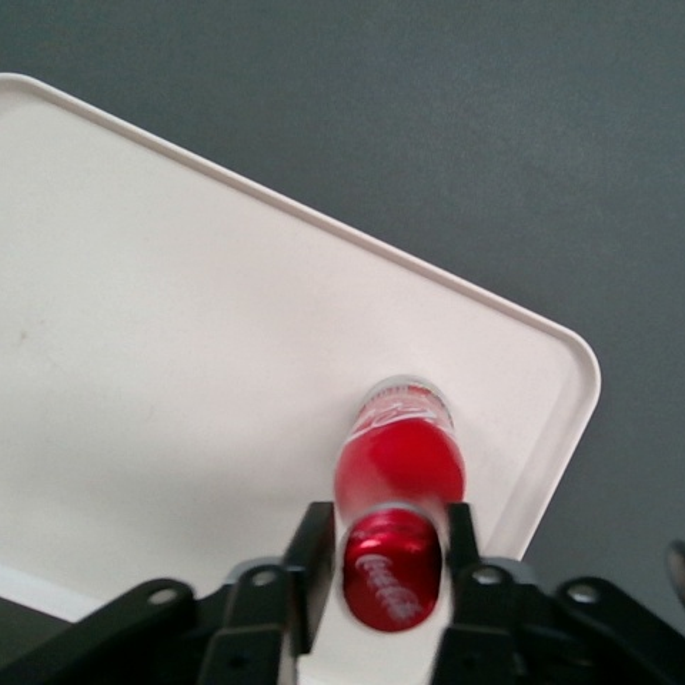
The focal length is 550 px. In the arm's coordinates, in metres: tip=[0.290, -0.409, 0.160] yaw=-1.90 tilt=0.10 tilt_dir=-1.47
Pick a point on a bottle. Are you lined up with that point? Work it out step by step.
Bottle: pixel (398, 474)
Where the gripper would land: (381, 532)
Gap right in the picture ~ 0.007 m
Gap up in the picture ~ 0.012 m
Picture right, in the arm's axes = (cos(yaw), sin(yaw)) = (cos(-1.90), sin(-1.90)) = (-0.323, -0.946)
Picture up, in the arm's axes = (-sin(yaw), cos(yaw)) = (0.946, -0.323)
Move = gap right * picture right + gap up * picture up = 0.007 * (-0.323, -0.946) + 0.012 * (0.946, -0.323) = (0.009, -0.010) m
Goal = tip + move = (0.290, -0.409) + (0.009, -0.010) = (0.299, -0.419) m
Distance to move = sqrt(0.009**2 + (-0.010)**2) = 0.013 m
Lined up (within 0.02 m)? 0.013 < 0.02, so yes
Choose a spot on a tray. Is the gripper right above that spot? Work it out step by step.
Tray: pixel (176, 334)
Where the gripper would land: (381, 532)
Gap right in the picture ~ -0.106 m
Gap up in the picture ~ 0.048 m
Picture right, in the arm's axes = (cos(yaw), sin(yaw)) = (cos(-1.90), sin(-1.90)) = (-0.323, -0.946)
Picture up, in the arm's axes = (-sin(yaw), cos(yaw)) = (0.946, -0.323)
Move = gap right * picture right + gap up * picture up = -0.106 * (-0.323, -0.946) + 0.048 * (0.946, -0.323) = (0.080, 0.085) m
Goal = tip + move = (0.290, -0.409) + (0.080, 0.085) = (0.370, -0.324) m
Distance to move = sqrt(0.080**2 + 0.085**2) = 0.117 m
Lined up (within 0.02 m)? 0.117 >= 0.02, so no
